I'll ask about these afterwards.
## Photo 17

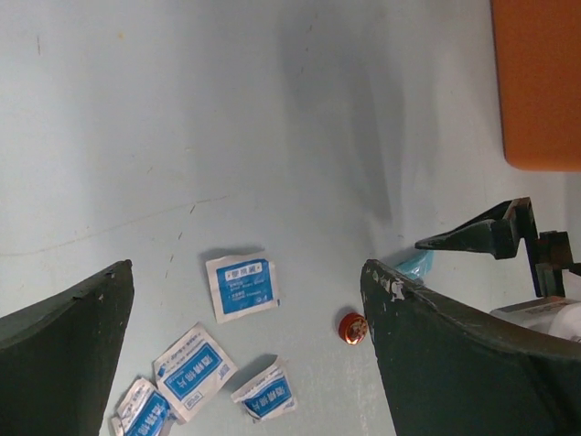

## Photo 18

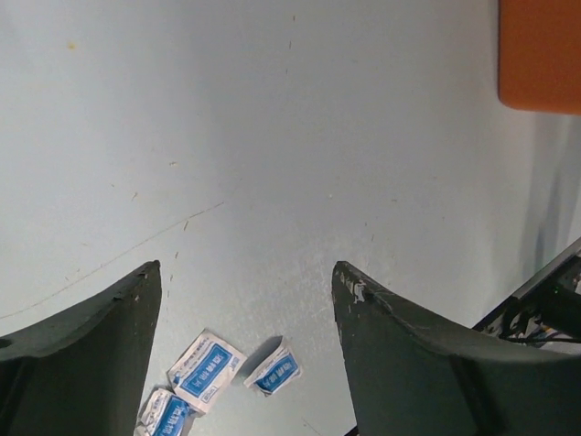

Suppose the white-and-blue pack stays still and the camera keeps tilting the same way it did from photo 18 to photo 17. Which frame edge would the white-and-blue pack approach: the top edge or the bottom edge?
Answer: The top edge.
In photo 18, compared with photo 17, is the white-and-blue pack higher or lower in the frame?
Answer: Lower.
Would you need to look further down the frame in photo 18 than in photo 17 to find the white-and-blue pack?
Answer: Yes.
